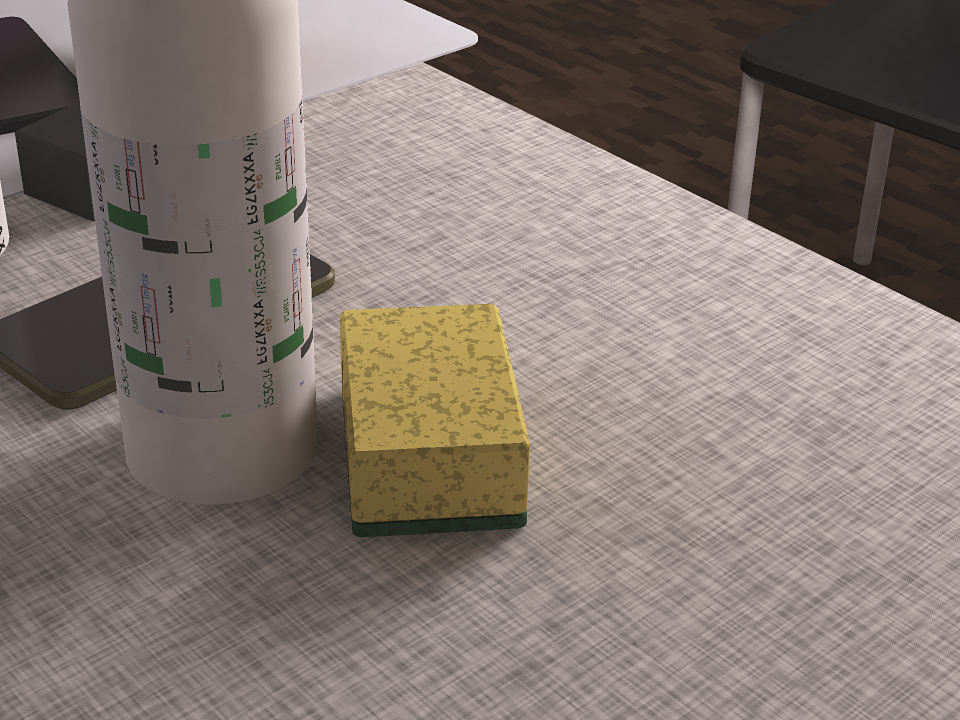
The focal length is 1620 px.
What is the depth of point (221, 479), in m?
0.61
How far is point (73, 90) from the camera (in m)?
0.90
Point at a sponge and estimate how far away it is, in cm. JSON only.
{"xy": [432, 421], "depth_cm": 59.4}
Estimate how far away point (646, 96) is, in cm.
304.3
